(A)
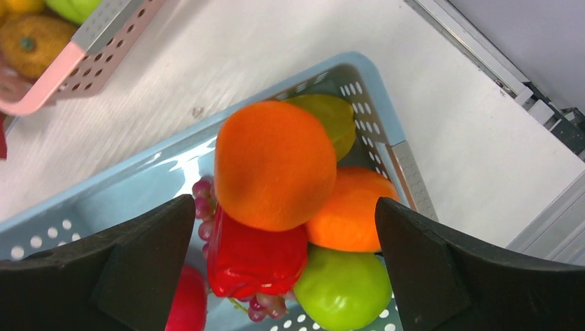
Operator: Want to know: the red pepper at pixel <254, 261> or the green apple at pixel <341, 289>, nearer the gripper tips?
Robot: If you compare the red pepper at pixel <254, 261> and the green apple at pixel <341, 289>, the one nearest the gripper jaws is the red pepper.
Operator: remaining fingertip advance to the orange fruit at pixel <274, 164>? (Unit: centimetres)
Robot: To be level with the orange fruit at pixel <274, 164>, the gripper must still advance 1.4 cm.
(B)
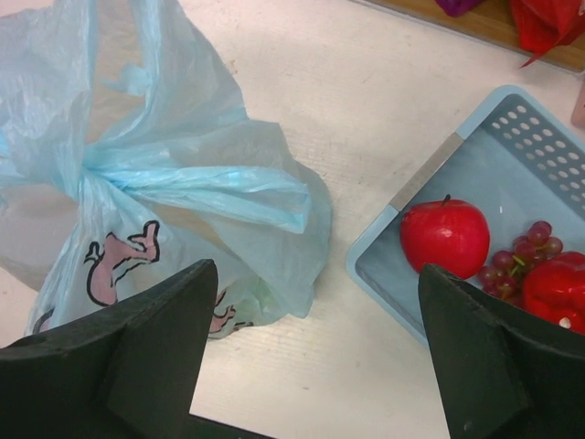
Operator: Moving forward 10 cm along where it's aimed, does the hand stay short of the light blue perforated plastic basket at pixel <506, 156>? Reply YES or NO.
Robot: YES.
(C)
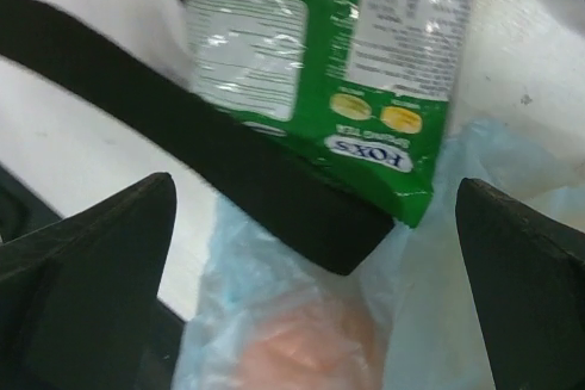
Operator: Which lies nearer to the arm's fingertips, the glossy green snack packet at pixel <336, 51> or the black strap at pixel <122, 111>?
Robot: Between the glossy green snack packet at pixel <336, 51> and the black strap at pixel <122, 111>, my fingertips are closest to the glossy green snack packet.
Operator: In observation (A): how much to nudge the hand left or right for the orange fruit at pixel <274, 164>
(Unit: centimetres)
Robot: Relative to the jaws, the side-to-side position of the orange fruit at pixel <274, 164> is 0.5 cm to the left.
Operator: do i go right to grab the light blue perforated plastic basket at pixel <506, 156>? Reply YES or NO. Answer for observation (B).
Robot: YES.
